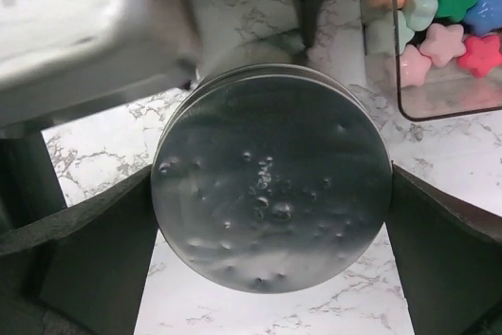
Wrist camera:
- end effector tip to the round metal lid at x=272, y=170 distance: 24 millimeters.
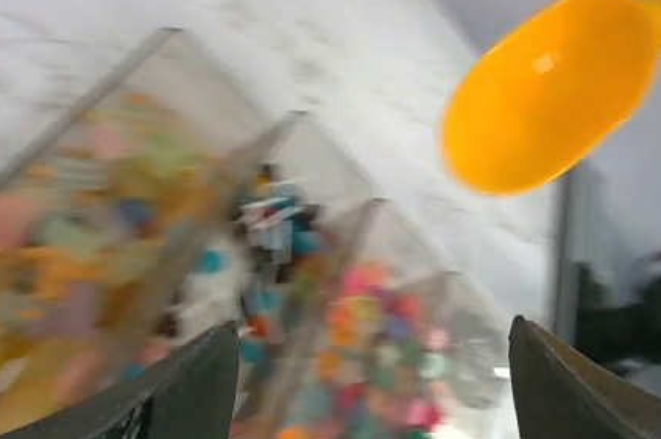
- end effector tip to the yellow scoop at x=568, y=75 distance: 139 millimeters.
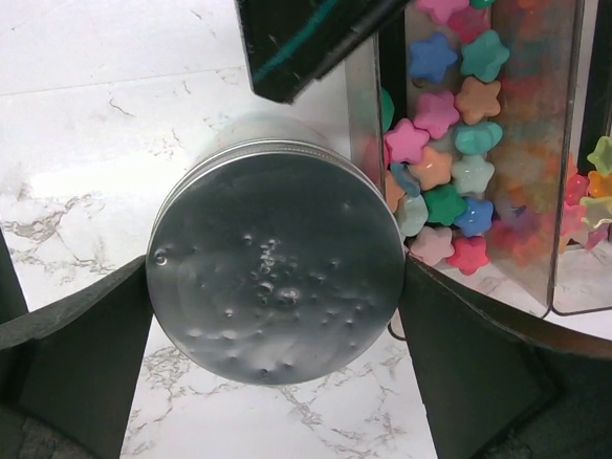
- end effector tip to the round metal lid distance: 19 millimeters.
